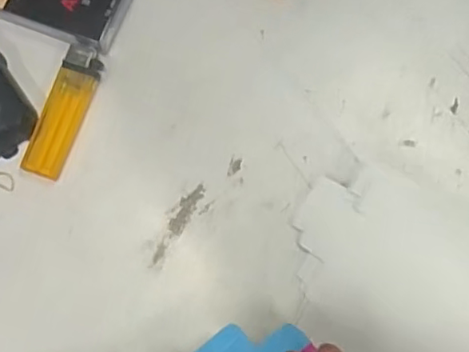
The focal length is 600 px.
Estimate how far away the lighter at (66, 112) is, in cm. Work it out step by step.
Edge pixels: (91, 49), (38, 176)
Real size ≈ 8.1 cm
Size in pixels = √((91 − 38)² + (176 − 49)²) = 138 px
Distance = focal length × real size / size in pixels = 600 × 8.1 / 138 = 35.2 cm
